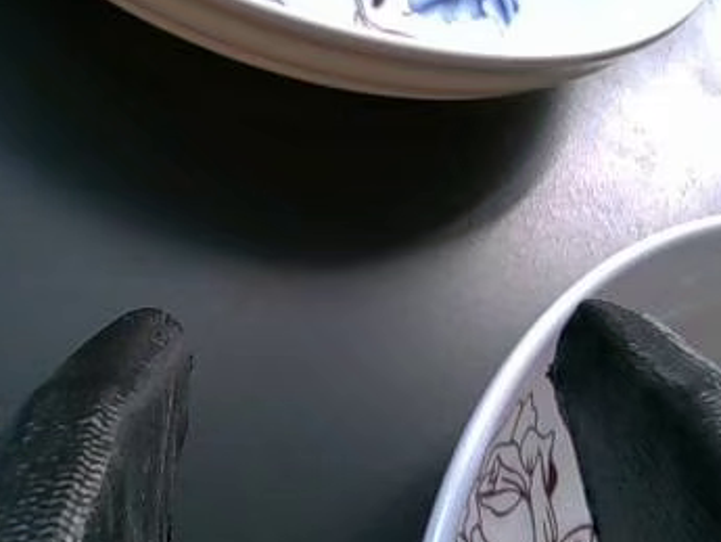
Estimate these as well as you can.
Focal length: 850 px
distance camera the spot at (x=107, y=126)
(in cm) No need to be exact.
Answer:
About 16 centimetres
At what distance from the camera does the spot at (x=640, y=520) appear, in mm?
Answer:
About 82 millimetres
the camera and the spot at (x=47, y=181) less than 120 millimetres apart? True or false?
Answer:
False
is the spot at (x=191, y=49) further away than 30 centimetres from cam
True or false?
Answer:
False
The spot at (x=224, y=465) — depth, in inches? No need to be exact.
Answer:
About 5 inches
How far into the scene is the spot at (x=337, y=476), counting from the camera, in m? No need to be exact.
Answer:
About 0.14 metres
